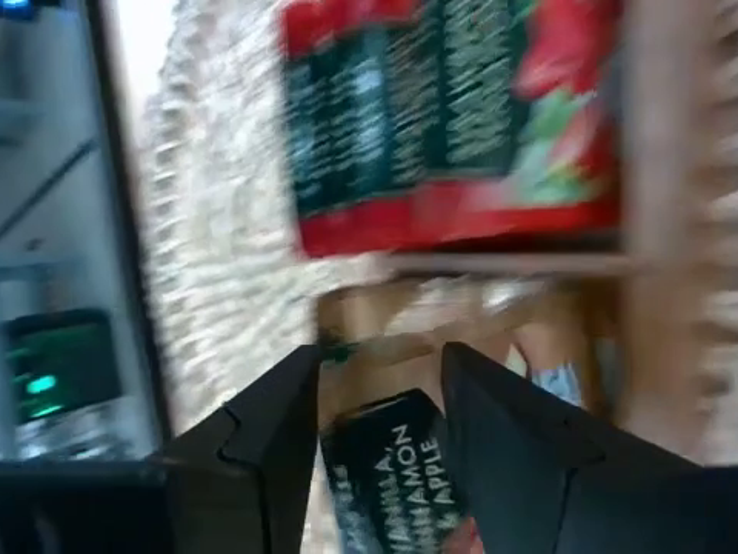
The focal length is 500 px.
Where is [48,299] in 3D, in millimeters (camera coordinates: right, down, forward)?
(-1822, 126, 2703)

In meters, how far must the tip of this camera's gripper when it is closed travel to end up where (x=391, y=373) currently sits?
0.004

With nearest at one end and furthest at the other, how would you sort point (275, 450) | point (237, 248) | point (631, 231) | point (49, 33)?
1. point (275, 450)
2. point (631, 231)
3. point (237, 248)
4. point (49, 33)

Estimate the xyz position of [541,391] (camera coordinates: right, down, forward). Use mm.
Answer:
(28, 18, 82)

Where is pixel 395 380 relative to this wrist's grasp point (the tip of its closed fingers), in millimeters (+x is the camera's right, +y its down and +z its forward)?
(3, 3, 2)

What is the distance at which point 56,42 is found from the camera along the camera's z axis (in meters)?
2.63

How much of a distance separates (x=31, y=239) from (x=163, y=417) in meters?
3.36

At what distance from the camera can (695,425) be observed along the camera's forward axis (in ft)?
0.46

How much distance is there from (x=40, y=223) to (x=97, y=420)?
130.5 centimetres

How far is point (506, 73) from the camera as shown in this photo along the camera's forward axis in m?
0.11

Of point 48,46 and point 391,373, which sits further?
point 48,46

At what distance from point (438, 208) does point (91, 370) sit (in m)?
2.59

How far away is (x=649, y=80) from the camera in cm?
10.2

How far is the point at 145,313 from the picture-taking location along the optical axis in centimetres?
35.6

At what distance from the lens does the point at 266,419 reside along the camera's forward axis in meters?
0.07

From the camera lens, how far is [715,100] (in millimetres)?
131

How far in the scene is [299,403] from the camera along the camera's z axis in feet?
0.26

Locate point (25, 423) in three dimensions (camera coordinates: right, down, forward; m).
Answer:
(-1.502, 0.642, 2.062)

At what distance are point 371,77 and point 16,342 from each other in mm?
2535

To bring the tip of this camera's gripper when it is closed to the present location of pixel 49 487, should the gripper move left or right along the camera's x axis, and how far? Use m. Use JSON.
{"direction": "left", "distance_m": 0.025}

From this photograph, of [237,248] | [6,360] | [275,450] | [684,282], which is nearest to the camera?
[275,450]

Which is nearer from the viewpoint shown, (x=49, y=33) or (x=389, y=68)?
(x=389, y=68)

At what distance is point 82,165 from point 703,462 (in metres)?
2.90

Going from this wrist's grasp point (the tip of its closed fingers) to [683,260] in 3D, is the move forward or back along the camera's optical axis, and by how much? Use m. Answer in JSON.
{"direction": "forward", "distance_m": 0.019}

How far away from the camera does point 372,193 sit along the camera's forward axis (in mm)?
122

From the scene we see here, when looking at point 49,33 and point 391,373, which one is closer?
point 391,373
